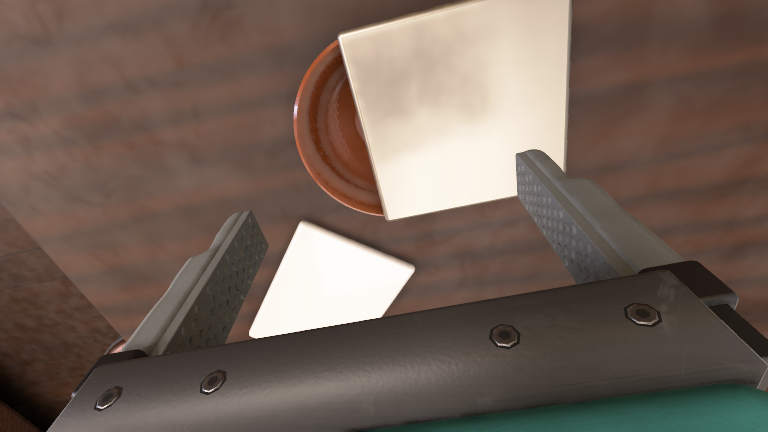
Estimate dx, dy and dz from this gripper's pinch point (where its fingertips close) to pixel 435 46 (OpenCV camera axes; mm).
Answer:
(25, -76, 20)

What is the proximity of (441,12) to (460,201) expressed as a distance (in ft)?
0.332

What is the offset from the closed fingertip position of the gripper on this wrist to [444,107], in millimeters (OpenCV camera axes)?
(32, -51, 35)

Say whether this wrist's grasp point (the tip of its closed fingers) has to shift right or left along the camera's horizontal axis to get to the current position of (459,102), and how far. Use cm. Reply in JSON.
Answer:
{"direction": "right", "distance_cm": 4.0}

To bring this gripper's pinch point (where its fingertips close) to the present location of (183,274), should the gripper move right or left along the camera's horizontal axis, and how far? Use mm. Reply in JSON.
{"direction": "left", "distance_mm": 67}

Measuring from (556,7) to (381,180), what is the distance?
0.389 ft

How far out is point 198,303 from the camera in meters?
0.109

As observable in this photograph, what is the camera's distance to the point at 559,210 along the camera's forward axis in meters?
0.105

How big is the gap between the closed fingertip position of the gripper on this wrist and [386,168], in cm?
5.7

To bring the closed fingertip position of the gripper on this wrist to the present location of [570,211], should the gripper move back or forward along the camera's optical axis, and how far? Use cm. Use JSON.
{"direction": "back", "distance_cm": 5.1}

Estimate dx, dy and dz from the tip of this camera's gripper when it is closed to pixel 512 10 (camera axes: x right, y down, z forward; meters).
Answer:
(0.059, -0.089, 0.012)

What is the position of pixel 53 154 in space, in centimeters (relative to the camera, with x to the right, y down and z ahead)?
(-22.5, -4.2, 24.5)

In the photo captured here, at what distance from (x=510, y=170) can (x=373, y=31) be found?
0.105 m

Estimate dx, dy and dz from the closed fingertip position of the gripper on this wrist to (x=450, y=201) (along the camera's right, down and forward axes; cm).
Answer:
(4.0, -0.3, 6.4)

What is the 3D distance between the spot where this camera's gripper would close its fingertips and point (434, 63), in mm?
77

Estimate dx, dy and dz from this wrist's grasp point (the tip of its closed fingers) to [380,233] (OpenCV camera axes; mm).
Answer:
(-2, 19, 127)

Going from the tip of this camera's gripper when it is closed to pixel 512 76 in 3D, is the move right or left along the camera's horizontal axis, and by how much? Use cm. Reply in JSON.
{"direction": "right", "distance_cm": 6.5}

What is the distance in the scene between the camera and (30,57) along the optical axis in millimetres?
213

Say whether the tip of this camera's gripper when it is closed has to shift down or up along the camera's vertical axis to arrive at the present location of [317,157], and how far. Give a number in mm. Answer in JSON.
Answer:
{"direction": "up", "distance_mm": 30}

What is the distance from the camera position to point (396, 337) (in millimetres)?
62
